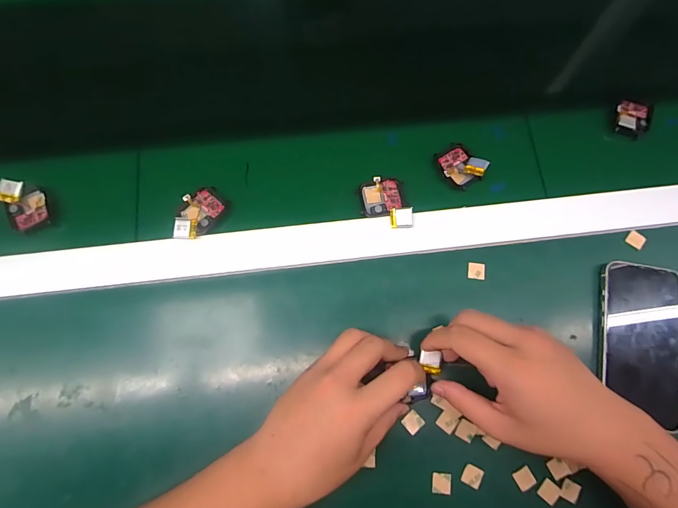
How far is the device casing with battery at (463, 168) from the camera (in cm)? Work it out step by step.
Endpoints: (450, 182), (487, 159)
Real size ≈ 4.4 cm
Size in pixels = sqrt((487 - 450)^2 + (182 - 159)^2) = 44 px
Focal length ≈ 360 px
Distance = focal length * real size / size in pixels = 360 * 4.4 / 44 = 36.0 cm
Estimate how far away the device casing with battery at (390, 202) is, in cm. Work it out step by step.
Endpoints: (363, 209), (412, 209)
Real size ≈ 4.8 cm
Size in pixels = 412 - 363 = 49 px
Distance = focal length * real size / size in pixels = 360 * 4.8 / 49 = 35.3 cm
